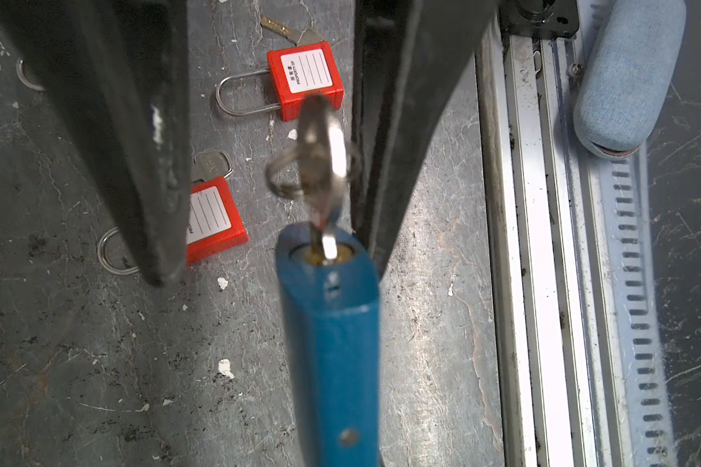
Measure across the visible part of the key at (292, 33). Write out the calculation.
Real span ≈ 4.6 cm
Endpoints: (261, 26), (321, 41)
Apparent span = √((321 − 261)² + (41 − 26)²) = 62 px
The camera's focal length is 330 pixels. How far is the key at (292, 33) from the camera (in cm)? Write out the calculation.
Depth = focal length × real span / apparent span = 330 × 4.6 / 62 = 24.5 cm
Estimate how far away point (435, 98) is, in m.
0.053
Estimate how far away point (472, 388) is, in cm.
23.8
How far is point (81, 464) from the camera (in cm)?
19.4
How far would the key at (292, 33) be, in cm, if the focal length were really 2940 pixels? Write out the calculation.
Depth = focal length × real span / apparent span = 2940 × 4.6 / 62 = 218.1 cm
